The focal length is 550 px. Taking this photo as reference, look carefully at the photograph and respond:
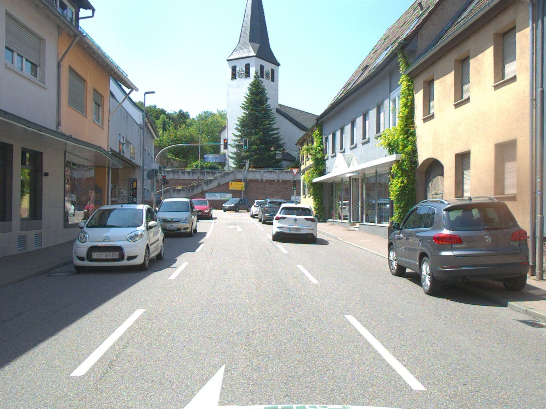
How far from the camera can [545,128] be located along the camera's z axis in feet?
37.4

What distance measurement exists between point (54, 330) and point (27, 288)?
3911mm

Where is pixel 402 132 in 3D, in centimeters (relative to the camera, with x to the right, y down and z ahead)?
(476, -251, 2016)

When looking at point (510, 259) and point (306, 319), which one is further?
point (510, 259)

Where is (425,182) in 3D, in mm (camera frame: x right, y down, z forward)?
(5476, -758, 19676)

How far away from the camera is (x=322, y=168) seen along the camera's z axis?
120 feet

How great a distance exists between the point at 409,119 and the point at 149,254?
11.4 metres

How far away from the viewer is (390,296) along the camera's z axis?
9566 mm

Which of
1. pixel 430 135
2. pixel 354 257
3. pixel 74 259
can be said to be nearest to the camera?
pixel 74 259

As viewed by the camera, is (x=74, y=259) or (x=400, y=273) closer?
(x=400, y=273)

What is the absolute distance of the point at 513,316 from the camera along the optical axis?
27.4 ft

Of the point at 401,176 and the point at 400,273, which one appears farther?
the point at 401,176

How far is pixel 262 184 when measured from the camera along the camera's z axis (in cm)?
7485

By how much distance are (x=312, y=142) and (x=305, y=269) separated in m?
30.2

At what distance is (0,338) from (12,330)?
366 millimetres

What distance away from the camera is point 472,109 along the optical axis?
1484 centimetres

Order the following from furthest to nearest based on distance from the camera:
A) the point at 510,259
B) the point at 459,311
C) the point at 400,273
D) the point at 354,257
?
the point at 354,257 > the point at 400,273 > the point at 510,259 > the point at 459,311

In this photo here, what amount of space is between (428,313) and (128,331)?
431cm

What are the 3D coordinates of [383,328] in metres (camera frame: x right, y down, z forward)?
(1.43, 1.52, 7.11)

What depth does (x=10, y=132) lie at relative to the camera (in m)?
14.4

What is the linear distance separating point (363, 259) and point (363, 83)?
12.6 metres

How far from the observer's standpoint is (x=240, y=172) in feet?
244

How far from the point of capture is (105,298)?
897cm
